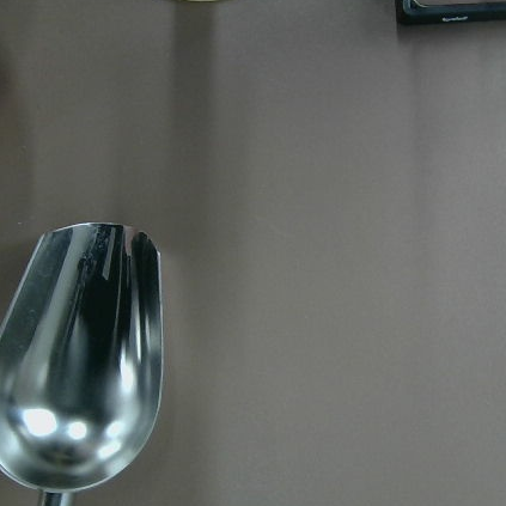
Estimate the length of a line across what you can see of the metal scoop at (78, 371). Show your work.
Physical span ≈ 14.7 cm
Opposite edges: (33, 488), (134, 232)
Apparent span = √((134 − 33)² + (488 − 232)²) = 275 px
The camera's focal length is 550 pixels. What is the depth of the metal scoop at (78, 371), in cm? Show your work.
Depth = focal length × physical span ÷ apparent span = 550 × 14.7 ÷ 275 = 29.4 cm
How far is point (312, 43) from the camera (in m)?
0.343
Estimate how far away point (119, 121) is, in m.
0.339
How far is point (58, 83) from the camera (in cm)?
33.8
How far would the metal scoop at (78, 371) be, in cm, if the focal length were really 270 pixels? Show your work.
Depth = focal length × physical span ÷ apparent span = 270 × 14.7 ÷ 275 = 14.4 cm
